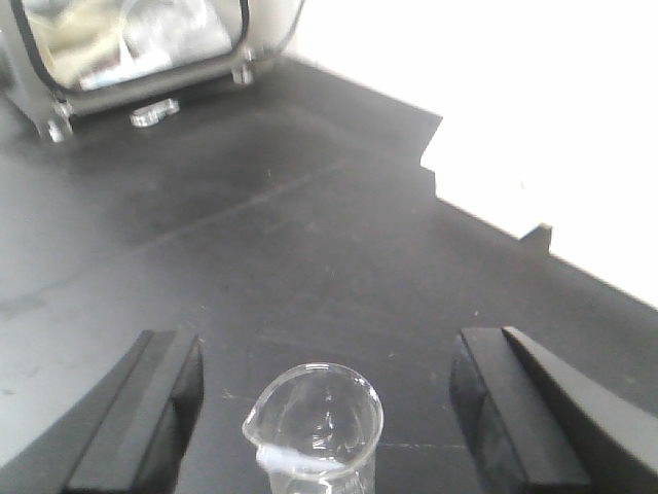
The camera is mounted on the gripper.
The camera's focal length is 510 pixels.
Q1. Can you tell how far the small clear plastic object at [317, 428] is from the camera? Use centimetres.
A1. It's about 33.7 centimeters away.

